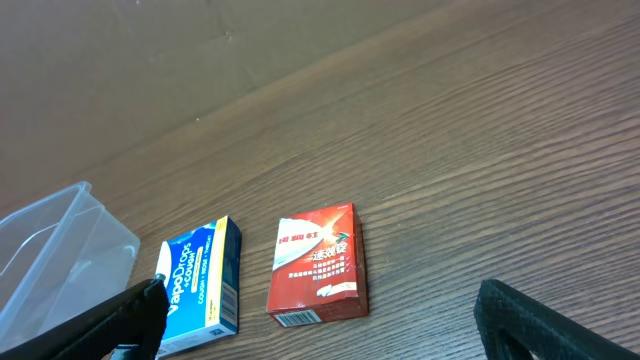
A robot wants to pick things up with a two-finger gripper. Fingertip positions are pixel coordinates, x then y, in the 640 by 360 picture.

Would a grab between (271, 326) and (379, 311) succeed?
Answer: Yes

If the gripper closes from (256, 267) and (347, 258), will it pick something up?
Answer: No

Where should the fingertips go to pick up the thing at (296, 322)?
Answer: [[273, 326], [376, 300]]

